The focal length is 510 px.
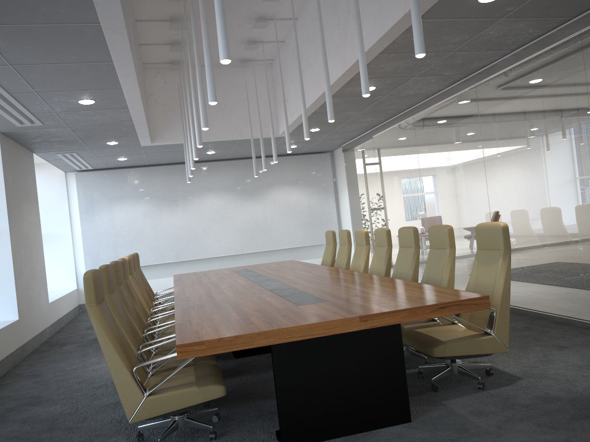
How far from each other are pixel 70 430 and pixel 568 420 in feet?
13.2

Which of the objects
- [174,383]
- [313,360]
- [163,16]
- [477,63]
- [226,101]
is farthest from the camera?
[226,101]

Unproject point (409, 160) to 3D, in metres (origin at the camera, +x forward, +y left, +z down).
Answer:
(9.81, -2.21, -1.16)

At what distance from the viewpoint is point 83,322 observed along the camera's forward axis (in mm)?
10983

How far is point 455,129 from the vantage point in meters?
8.19

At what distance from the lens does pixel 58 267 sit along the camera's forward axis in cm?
1256

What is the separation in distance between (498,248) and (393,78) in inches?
139

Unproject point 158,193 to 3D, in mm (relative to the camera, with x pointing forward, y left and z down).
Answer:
(13015, 3486, -697)

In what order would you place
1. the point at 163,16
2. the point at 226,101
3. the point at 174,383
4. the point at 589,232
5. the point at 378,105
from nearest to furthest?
1. the point at 174,383
2. the point at 589,232
3. the point at 163,16
4. the point at 378,105
5. the point at 226,101

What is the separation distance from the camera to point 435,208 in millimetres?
9051

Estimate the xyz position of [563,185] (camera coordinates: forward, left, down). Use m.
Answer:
(6.08, -3.20, -0.43)

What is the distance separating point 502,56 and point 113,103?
528 cm

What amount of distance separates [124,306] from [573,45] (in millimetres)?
5678

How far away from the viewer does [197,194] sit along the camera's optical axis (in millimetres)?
13253

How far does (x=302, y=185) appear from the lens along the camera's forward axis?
1392 centimetres

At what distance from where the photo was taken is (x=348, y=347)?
3.76 metres

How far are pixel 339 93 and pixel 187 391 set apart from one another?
535cm

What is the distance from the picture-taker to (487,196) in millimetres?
7551

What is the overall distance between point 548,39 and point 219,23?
15.1 feet

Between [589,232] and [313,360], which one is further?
[589,232]

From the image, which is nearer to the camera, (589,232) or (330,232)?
(589,232)

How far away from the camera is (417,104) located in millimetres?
9190

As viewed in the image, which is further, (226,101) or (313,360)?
(226,101)
